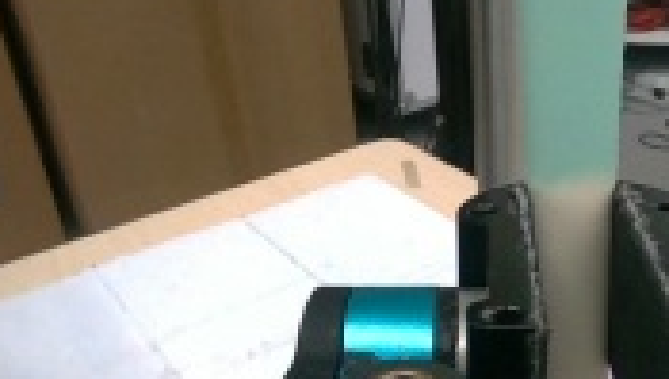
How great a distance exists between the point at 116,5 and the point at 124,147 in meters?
0.322

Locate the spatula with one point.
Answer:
(563, 55)

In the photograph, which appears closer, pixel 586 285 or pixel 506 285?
pixel 506 285

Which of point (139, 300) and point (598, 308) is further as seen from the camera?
point (139, 300)

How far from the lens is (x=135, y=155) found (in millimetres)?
2083

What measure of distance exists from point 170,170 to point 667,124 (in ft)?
4.842

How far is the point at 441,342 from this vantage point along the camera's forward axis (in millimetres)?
80

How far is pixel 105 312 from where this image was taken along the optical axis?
650mm

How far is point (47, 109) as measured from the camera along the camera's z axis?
6.520 feet

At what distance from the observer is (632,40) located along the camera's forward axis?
288.1 centimetres

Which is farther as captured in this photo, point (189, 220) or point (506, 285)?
point (189, 220)

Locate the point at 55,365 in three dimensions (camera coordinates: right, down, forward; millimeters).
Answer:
(-184, 120, 598)

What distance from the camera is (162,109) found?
2.090 m

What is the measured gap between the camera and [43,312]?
2.176 ft

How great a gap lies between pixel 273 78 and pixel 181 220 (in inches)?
56.71

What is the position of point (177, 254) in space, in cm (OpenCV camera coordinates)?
(-12.5, 5.4, 71.7)

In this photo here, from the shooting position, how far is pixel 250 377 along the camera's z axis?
55.1 cm
